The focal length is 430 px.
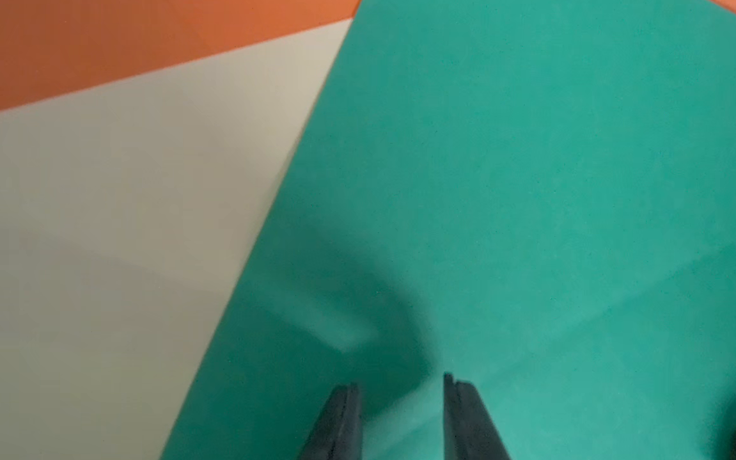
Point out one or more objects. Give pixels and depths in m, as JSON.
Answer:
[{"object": "green paper", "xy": [571, 165], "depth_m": 0.118}]

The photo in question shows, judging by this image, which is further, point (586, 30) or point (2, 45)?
point (586, 30)

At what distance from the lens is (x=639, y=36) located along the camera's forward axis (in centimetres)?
12.4

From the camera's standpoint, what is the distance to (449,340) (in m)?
0.111

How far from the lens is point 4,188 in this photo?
0.257ft

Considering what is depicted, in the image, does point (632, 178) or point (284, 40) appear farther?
point (632, 178)

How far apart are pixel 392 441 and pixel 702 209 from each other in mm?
114

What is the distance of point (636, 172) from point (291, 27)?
0.349 feet

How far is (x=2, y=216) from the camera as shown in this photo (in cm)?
7.9

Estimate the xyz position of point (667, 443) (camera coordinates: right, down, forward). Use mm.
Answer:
(87, 57, 127)

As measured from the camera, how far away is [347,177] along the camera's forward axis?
10.1cm

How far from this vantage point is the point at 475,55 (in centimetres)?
10.9

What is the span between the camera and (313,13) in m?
0.094

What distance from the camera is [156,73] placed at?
3.32 inches

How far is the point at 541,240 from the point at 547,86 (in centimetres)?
4.1

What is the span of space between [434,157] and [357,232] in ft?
0.087

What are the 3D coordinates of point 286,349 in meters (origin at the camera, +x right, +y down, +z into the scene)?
(-0.017, 0.024, 0.099)
